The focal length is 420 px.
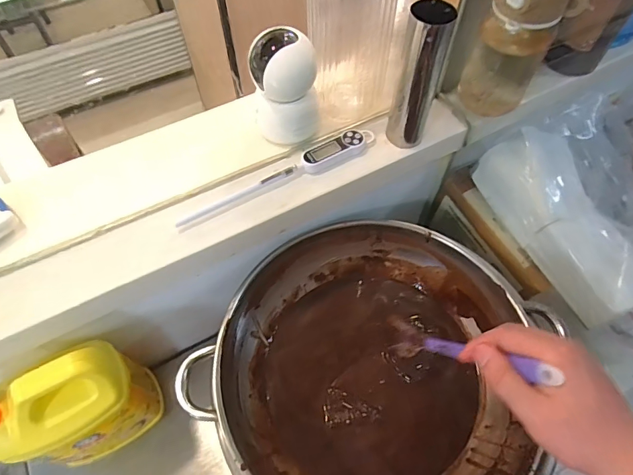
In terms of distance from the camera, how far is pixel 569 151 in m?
0.561

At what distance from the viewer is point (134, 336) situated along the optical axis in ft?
1.884

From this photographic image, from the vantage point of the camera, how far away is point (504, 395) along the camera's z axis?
32.8cm

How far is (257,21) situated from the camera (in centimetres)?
121.5

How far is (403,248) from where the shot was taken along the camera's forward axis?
0.582m

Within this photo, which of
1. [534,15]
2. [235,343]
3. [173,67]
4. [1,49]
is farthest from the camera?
[173,67]

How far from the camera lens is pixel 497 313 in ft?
1.709

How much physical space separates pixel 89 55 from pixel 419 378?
2.410m

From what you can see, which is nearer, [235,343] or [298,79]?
[298,79]

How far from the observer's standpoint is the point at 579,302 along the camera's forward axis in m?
0.521

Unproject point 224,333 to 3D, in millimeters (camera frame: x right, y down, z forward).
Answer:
(-104, 108, 478)

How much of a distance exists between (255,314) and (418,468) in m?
0.261

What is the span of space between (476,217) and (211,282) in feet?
1.260

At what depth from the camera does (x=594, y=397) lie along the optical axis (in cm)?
30.1

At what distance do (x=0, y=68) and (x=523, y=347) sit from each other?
2.397m

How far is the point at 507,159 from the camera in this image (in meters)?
0.570

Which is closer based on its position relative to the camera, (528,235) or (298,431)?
(298,431)

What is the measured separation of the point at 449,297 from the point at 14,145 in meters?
0.939

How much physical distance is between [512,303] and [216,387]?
35.2cm

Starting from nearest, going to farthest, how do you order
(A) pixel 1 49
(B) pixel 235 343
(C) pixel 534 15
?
(C) pixel 534 15 → (B) pixel 235 343 → (A) pixel 1 49

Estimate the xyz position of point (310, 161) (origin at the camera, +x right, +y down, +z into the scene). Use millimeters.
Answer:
(-7, -87, 484)

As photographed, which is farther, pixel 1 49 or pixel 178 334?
pixel 1 49

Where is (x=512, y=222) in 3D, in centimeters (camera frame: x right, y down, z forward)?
(26.9, -2.1, 58.0)
